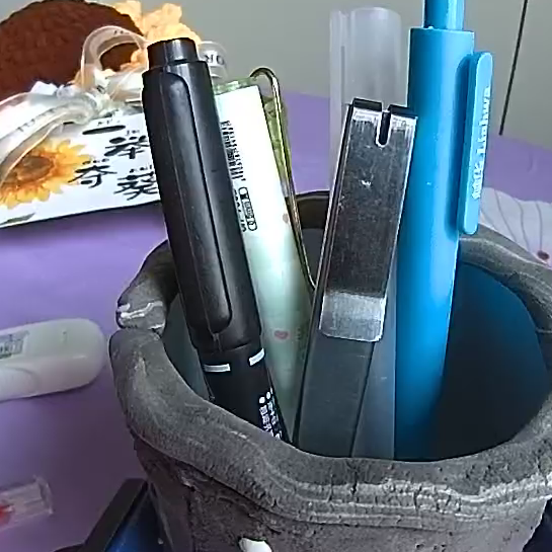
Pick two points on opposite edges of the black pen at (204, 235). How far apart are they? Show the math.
True size ~ 1.0 cm
Edges: (168, 243), (240, 228)
Size in the image = sqrt((240 - 168)**2 + (243 - 228)**2) = 74 px
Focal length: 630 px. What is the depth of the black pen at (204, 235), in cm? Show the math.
Distance = focal length * true size / size in the image = 630 * 1.0 / 74 = 8.5 cm
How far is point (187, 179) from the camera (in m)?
0.08
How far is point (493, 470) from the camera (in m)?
0.07
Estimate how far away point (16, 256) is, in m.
0.26
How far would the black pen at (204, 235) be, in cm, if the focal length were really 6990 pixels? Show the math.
Distance = focal length * true size / size in the image = 6990 * 1.0 / 74 = 94.5 cm
